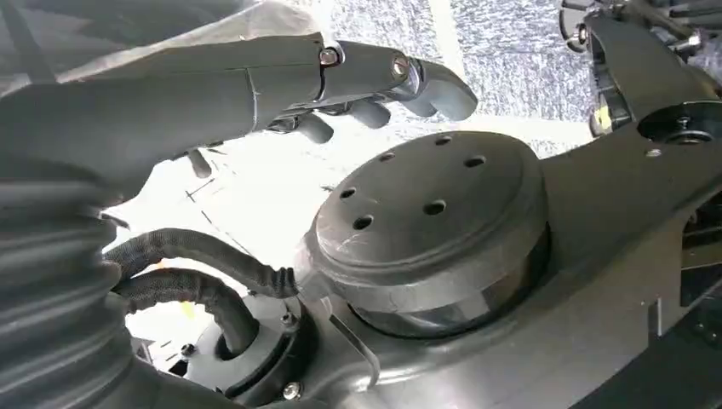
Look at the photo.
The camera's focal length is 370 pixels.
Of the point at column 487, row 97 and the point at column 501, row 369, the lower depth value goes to the point at column 501, row 369.
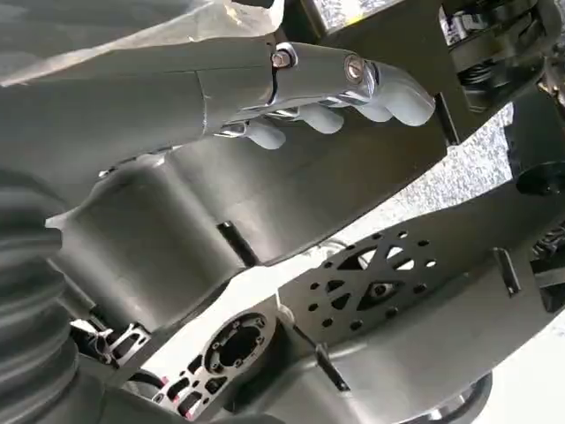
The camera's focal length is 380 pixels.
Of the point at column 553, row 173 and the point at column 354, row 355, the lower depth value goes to the point at column 354, row 355.
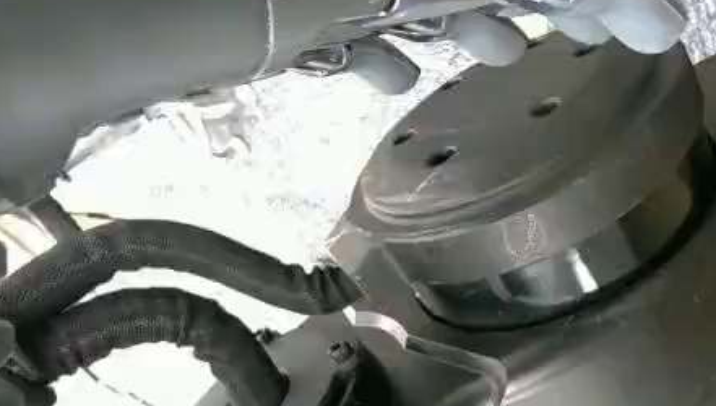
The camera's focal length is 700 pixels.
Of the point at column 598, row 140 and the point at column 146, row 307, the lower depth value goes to the point at column 598, row 140.
